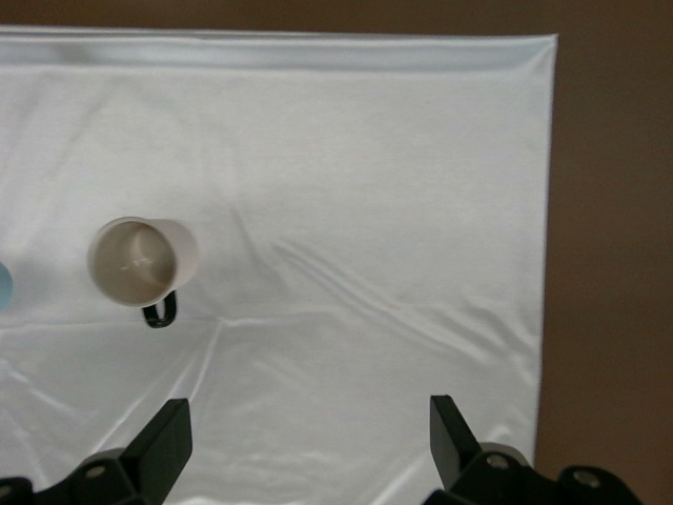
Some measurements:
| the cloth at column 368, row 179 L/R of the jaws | right |
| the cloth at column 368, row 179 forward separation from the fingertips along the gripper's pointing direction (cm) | 30.7 |
